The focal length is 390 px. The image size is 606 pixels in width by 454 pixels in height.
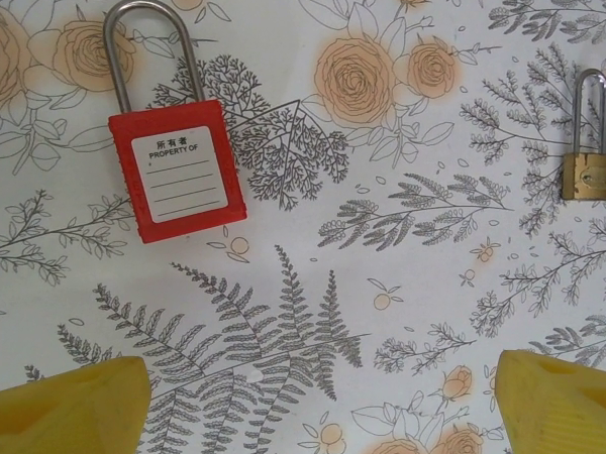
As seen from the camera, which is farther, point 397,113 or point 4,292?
point 397,113

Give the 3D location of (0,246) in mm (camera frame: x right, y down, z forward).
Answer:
(-109, 7, 143)

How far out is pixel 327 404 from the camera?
18.3cm

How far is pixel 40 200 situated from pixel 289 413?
0.13m

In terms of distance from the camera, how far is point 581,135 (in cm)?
22.1

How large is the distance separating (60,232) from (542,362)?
6.23 inches

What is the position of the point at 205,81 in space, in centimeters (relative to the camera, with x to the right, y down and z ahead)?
(-3.9, -5.9, 16.0)

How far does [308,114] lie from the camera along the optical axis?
17.3cm

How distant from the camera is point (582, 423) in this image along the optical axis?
0.06 metres

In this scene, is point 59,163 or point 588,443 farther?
point 59,163

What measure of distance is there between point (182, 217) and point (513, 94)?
181 millimetres

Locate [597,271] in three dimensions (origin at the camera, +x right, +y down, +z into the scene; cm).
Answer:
(17.7, 2.7, 23.0)

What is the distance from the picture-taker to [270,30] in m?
0.17

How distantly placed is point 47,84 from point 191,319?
0.10 meters

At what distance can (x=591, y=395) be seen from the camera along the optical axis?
67mm

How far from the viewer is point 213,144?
0.469 ft

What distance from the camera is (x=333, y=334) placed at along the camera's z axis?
0.18 metres

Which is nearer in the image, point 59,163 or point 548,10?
point 59,163

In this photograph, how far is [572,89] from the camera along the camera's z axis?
0.22 meters

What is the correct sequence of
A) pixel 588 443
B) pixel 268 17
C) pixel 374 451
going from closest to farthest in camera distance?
1. pixel 588 443
2. pixel 268 17
3. pixel 374 451

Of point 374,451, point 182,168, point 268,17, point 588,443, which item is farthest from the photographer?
point 374,451

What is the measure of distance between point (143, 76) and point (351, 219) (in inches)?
4.12

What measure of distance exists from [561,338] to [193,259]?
212 mm
